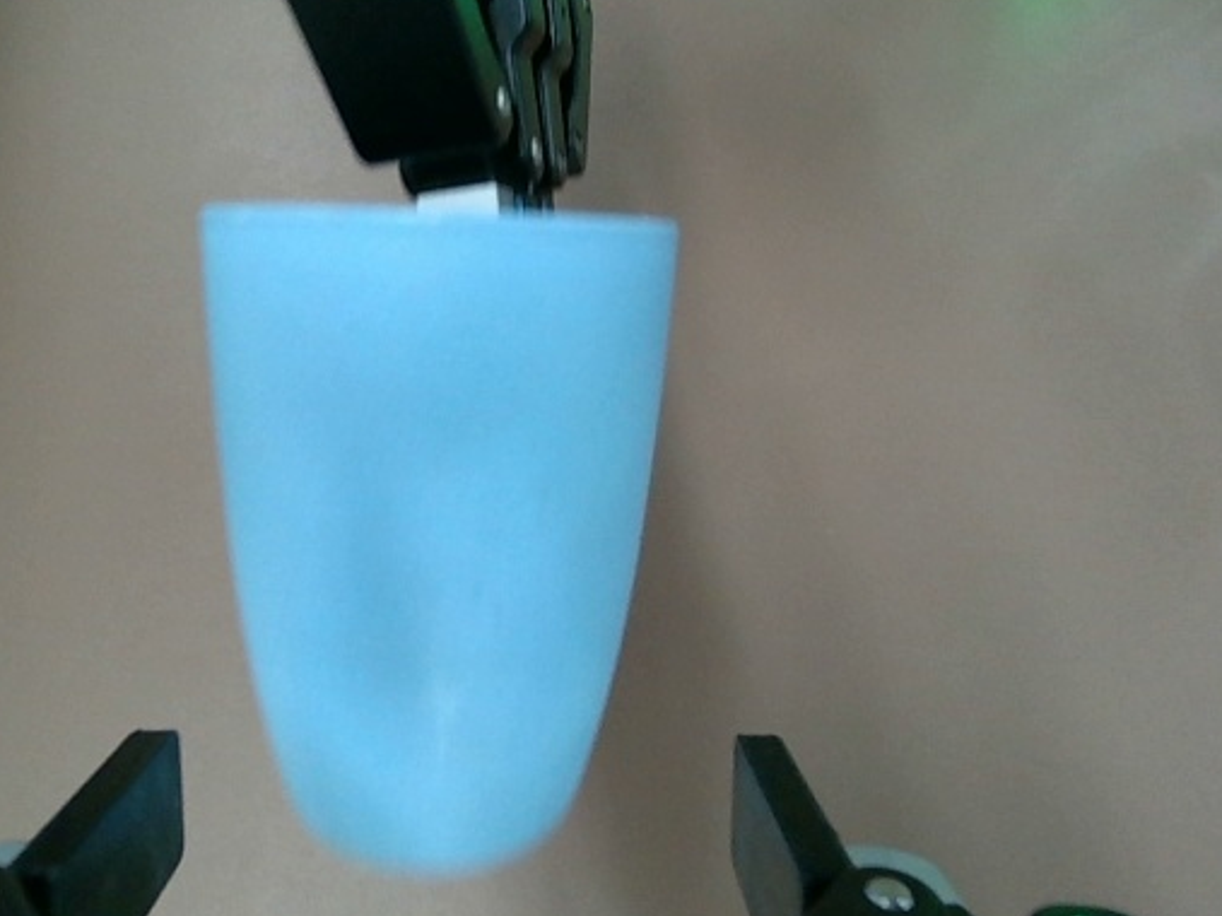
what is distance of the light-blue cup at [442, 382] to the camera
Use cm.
Its depth is about 19.1cm.

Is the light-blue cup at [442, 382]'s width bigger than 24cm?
nope

